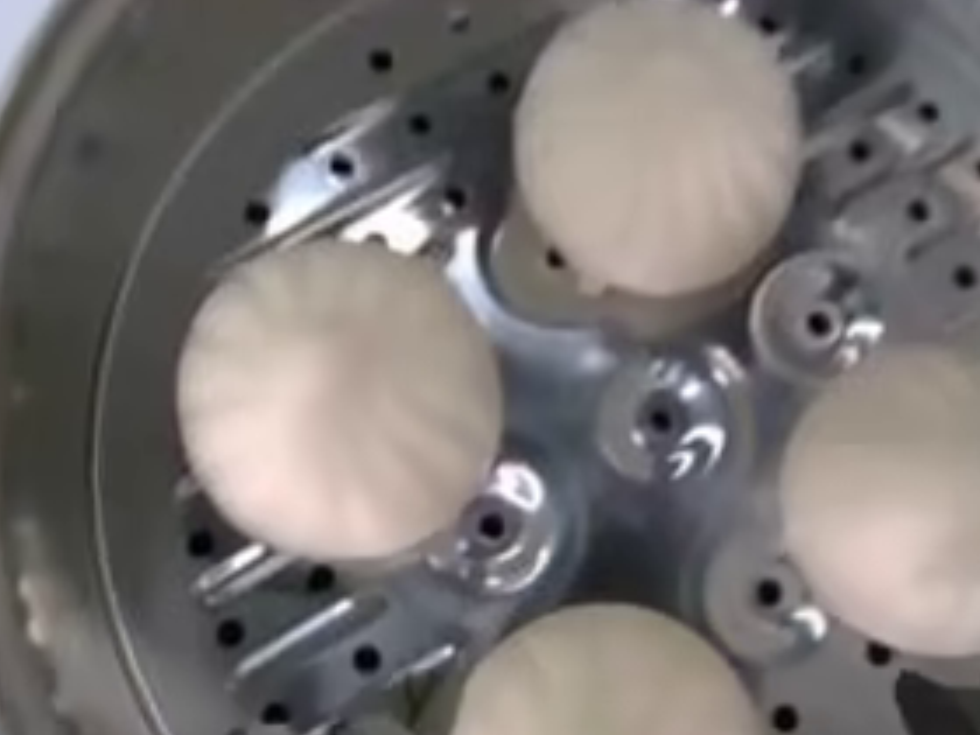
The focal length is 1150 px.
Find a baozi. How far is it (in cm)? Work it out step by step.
Pixel: (656, 141)
Opposite edges: (512, 145), (799, 145)
Span in pixels = 799 - 512 = 287 px
Real span ≈ 7.3 cm
Distance from the camera = focal length × real span / span in pixels = 1150 × 7.3 / 287 = 29.3 cm
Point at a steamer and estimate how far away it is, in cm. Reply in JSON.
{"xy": [19, 299], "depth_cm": 23.9}
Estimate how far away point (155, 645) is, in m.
0.27
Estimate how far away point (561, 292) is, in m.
0.31
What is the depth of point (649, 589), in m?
0.29
